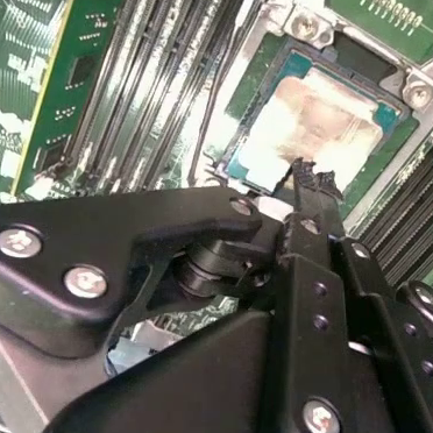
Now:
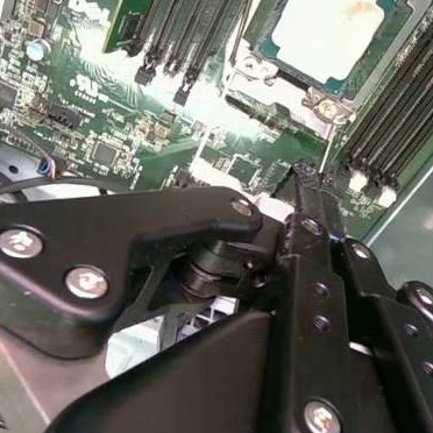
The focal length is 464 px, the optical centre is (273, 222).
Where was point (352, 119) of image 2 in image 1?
hidden
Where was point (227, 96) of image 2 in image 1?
hidden
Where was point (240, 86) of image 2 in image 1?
hidden
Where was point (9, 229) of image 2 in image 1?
on the gripper
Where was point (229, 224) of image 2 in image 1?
on the gripper
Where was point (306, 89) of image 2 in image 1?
hidden
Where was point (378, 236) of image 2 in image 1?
hidden
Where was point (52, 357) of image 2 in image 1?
on the gripper
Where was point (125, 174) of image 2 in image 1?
hidden
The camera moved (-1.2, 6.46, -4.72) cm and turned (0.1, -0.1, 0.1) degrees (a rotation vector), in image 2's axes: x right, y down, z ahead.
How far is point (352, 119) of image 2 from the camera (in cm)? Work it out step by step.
Same point in image 1: hidden, so can't triangulate
Depth by eye ≈ 24.6 cm
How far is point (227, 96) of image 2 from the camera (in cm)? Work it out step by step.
Same point in image 1: hidden, so can't triangulate
Depth by eye ≈ 24.4 cm
